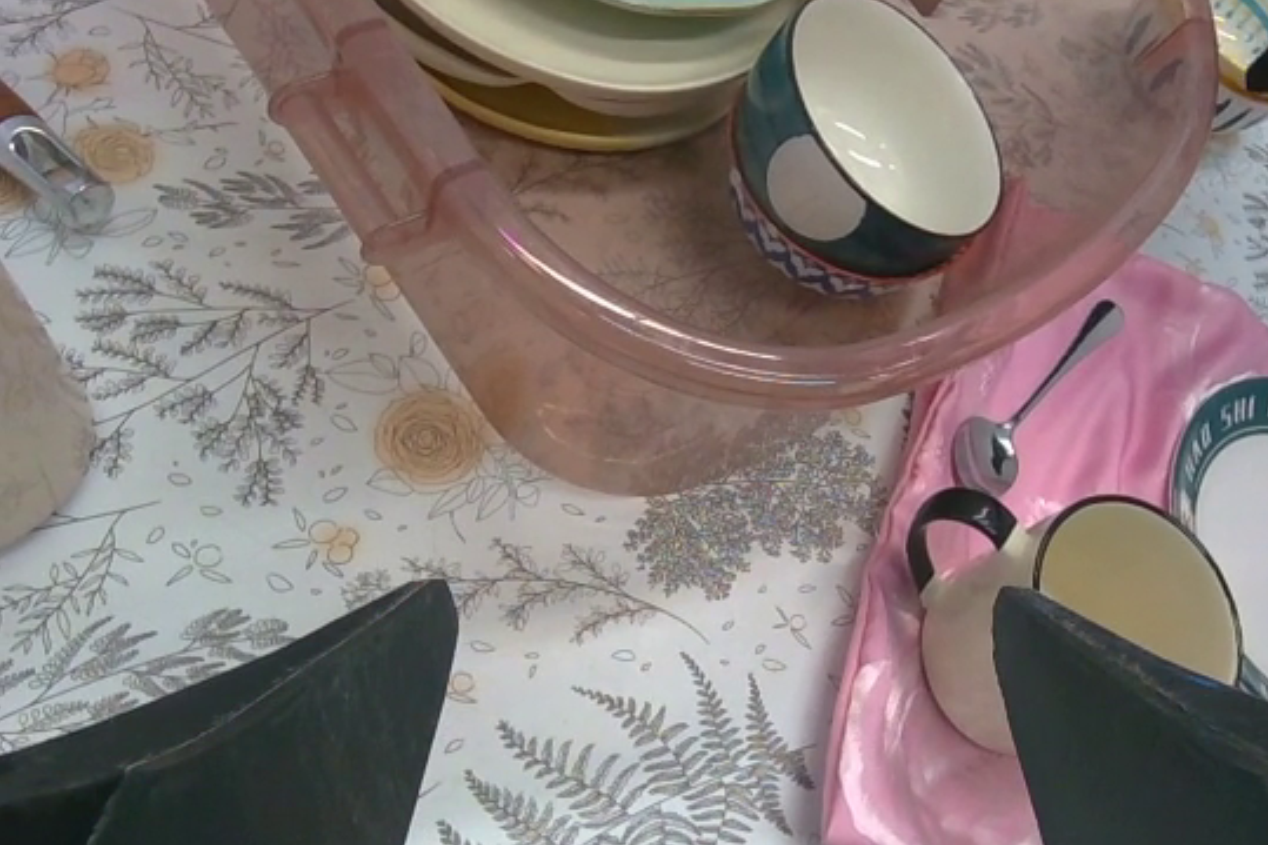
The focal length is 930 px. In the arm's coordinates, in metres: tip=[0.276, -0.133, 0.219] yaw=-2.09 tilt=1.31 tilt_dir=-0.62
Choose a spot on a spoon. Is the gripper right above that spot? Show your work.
Spoon: pixel (986, 457)
Going straight down, the gripper lands at: (526, 763)
Error right in the picture ≈ 0.184 m
Error up in the picture ≈ 0.137 m
Picture right, in the arm's axes = (cos(yaw), sin(yaw)) = (cos(-2.09), sin(-2.09)) = (-0.496, -0.868)
Picture up, in the arm's axes = (-sin(yaw), cos(yaw)) = (0.868, -0.496)
Move = error right * picture right + error up * picture up = 0.184 * (-0.496, -0.868) + 0.137 * (0.868, -0.496) = (0.028, -0.228) m
Goal = tip + move = (0.276, -0.133) + (0.028, -0.228) = (0.304, -0.361) m
Distance to move = sqrt(0.028^2 + (-0.228)^2) = 0.230 m
Lined up (within 0.02 m)? 0.230 >= 0.02, so no
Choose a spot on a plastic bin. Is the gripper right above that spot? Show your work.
Plastic bin: pixel (641, 403)
Going straight down, the gripper lands at: (526, 763)
Error right in the picture ≈ 0.009 m
Error up in the picture ≈ 0.091 m
Picture right, in the arm's axes = (cos(yaw), sin(yaw)) = (cos(-2.09), sin(-2.09)) = (-0.496, -0.868)
Picture up, in the arm's axes = (-sin(yaw), cos(yaw)) = (0.868, -0.496)
Move = error right * picture right + error up * picture up = 0.009 * (-0.496, -0.868) + 0.091 * (0.868, -0.496) = (0.075, -0.053) m
Goal = tip + move = (0.276, -0.133) + (0.075, -0.053) = (0.351, -0.186) m
Distance to move = sqrt(0.075^2 + (-0.053)^2) = 0.092 m
Lined up (within 0.02 m)? 0.092 >= 0.02, so no
